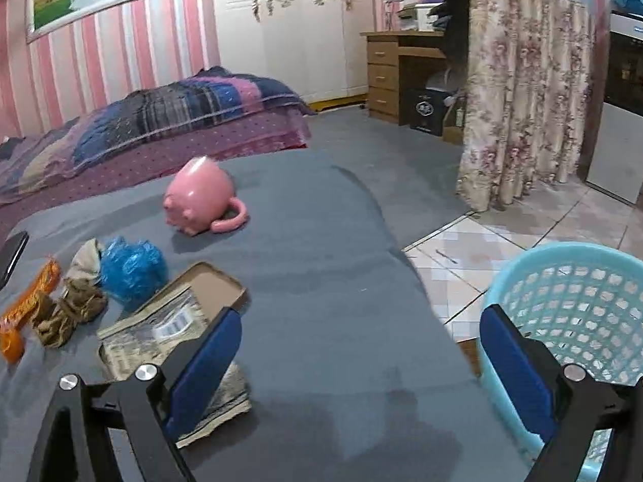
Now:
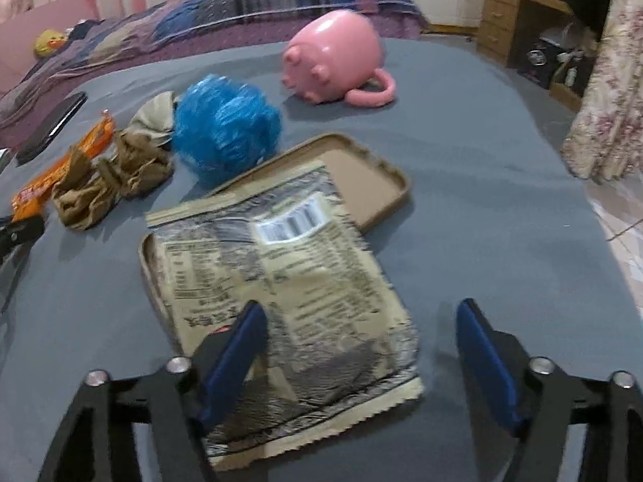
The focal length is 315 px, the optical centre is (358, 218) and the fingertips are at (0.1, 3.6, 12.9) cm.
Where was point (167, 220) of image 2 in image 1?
[110, 334]
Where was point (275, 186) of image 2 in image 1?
[165, 304]
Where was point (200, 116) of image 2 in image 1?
[114, 270]
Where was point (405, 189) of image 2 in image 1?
[242, 292]
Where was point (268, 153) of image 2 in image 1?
[161, 284]
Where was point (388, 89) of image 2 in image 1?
[240, 214]
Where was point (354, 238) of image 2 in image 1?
[205, 328]
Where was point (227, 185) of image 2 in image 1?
[140, 309]
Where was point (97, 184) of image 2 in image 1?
[60, 315]
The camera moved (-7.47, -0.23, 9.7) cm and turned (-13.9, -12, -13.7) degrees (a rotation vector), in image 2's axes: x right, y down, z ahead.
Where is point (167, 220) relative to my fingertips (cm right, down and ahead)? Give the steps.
In image 1: (110, 334)
Lens distortion: too large to triangulate
Depth by eye ≈ 13.5 cm
Right of the camera ≈ -9.5 cm
Down from the camera ≈ 0.1 cm
Offset = (right, down, depth) - fingertips = (-9.5, 0.1, 13.5) - (0.1, 3.6, 12.9) = (-9.6, -3.5, 0.6) cm
Between the fingers? no
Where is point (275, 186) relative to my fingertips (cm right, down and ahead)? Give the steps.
In image 1: (165, 304)
Lens distortion: too large to triangulate
Depth by eye ≈ 15.6 cm
Right of the camera = (x - centre x) * depth / focal length = (275 - 358) * 15.6 / 315 = -4.1 cm
Down from the camera = (y - centre y) * depth / focal length = (186 - 218) * 15.6 / 315 = -1.6 cm
Offset = (right, down, depth) - fingertips = (-4.1, -1.6, 15.6) - (0.1, 3.6, 12.9) = (-4.2, -5.2, 2.7) cm
Between the fingers? no
